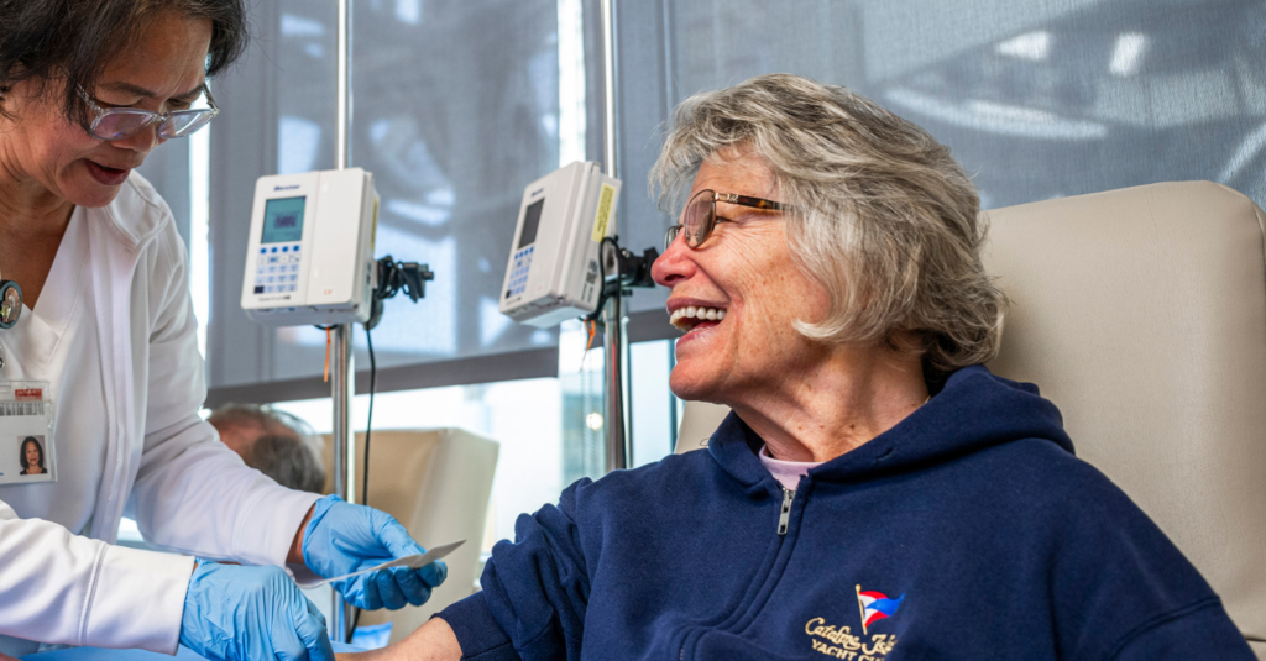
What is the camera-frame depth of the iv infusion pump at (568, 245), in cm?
170.2
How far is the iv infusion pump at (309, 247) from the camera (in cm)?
179.9
